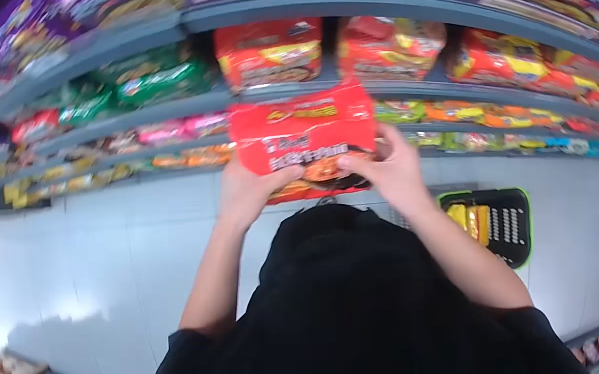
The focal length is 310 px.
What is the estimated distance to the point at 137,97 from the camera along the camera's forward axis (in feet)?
2.010

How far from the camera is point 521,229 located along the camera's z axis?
113.4cm

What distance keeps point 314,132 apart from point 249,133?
90mm

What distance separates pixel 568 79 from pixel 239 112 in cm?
77.2

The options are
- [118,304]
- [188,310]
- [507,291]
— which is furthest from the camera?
[118,304]

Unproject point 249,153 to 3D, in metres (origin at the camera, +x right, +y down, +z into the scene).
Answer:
(-0.072, -0.048, 0.430)

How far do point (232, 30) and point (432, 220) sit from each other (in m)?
0.495

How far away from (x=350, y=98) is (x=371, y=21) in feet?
0.607

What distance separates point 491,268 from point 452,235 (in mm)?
80

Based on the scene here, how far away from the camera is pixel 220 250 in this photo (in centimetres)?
42.4

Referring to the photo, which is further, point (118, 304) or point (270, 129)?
point (118, 304)

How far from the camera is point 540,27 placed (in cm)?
35.3

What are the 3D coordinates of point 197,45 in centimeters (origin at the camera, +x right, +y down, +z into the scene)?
(-21.0, -28.1, 54.1)

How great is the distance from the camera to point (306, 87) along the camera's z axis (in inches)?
25.79

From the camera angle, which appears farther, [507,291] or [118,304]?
[118,304]

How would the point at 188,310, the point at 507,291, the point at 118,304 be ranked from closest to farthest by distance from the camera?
1. the point at 507,291
2. the point at 188,310
3. the point at 118,304

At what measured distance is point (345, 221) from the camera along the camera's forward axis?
20.39 inches

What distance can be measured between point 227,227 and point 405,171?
263 mm

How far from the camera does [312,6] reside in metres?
0.437

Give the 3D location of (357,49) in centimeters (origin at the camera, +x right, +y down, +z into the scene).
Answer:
(10.3, -27.2, 54.9)

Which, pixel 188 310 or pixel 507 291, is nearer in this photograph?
pixel 507 291

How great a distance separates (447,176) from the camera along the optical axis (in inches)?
60.95

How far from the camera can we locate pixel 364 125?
40.9 centimetres
